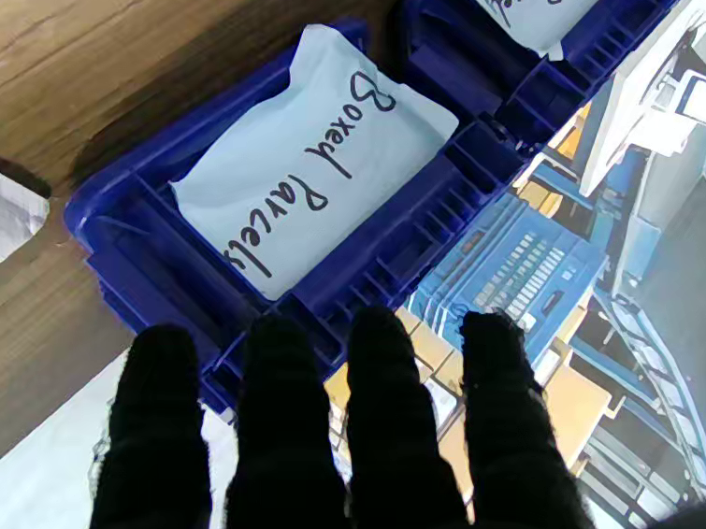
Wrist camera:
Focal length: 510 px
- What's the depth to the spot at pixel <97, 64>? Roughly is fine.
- The depth is 0.19 meters.
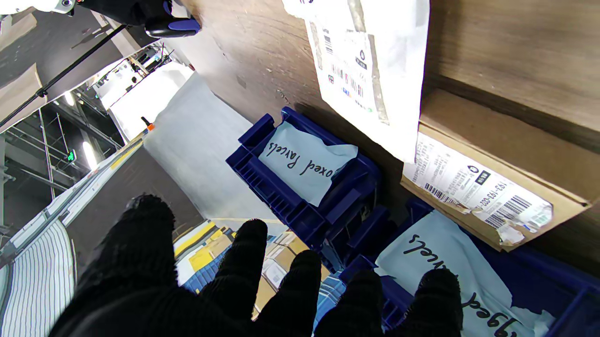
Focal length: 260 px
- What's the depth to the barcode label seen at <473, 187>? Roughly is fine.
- The depth is 0.19 meters.
